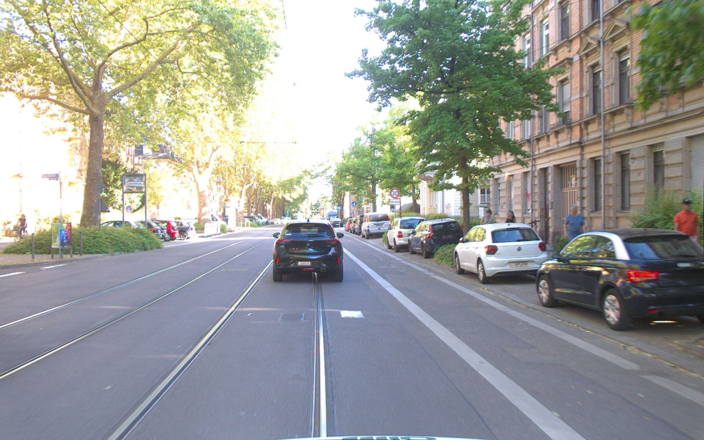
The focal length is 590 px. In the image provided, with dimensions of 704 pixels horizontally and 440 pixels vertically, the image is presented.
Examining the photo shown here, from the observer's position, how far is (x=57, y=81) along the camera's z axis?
94.4 ft

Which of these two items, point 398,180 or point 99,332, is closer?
point 99,332

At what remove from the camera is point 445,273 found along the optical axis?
59.1 feet

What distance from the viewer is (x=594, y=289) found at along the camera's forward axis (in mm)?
9484

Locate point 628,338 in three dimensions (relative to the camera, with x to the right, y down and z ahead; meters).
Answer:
(3.69, 1.59, 8.07)

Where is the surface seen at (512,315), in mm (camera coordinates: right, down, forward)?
(2606, 1599, 9988)

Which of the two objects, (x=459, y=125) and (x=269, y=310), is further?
(x=459, y=125)

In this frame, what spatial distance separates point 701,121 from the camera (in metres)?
16.8

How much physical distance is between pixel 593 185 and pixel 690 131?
632cm

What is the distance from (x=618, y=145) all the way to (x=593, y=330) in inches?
564

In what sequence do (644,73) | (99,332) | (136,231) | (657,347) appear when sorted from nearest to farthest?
(657,347) < (99,332) < (644,73) < (136,231)

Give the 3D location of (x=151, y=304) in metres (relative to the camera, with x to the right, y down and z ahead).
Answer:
(-3.72, 1.51, 10.70)

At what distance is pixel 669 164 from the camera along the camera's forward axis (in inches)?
721

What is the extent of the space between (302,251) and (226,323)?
4.63 m

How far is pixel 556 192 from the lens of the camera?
2678cm

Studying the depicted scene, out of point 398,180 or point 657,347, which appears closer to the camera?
point 657,347

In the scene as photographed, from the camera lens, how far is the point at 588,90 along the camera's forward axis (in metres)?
23.6

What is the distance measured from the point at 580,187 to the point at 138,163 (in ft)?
212

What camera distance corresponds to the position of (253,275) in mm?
15690

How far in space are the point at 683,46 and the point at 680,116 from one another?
11.9 m

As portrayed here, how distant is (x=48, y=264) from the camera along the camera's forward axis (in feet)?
66.0

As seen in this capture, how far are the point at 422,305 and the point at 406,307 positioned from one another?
1.66ft

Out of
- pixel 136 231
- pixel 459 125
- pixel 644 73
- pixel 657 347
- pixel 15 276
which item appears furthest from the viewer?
pixel 136 231
